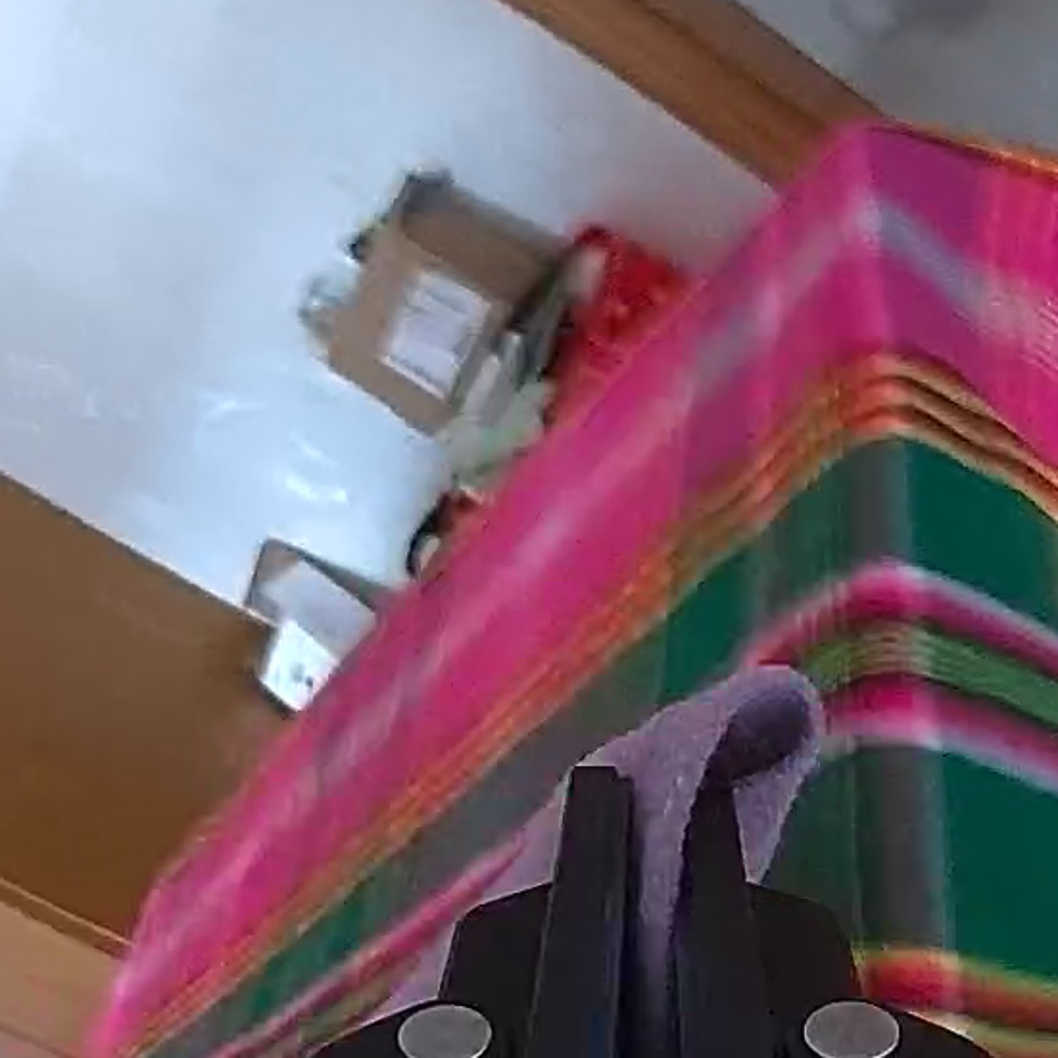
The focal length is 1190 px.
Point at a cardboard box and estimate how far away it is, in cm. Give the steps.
Location: (448, 265)
Edge pixels: (369, 393), (486, 208)
Size in pixels = √((486 − 369)² + (393 − 208)²) = 219 px
True size ≈ 22.8 cm
Depth = focal length × true size / size in pixels = 1190 × 22.8 / 219 = 123.9 cm
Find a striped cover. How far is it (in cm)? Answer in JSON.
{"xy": [1003, 446], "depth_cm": 26.0}
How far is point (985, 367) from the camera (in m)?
0.285
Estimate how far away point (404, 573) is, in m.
1.566
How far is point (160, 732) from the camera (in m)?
1.414
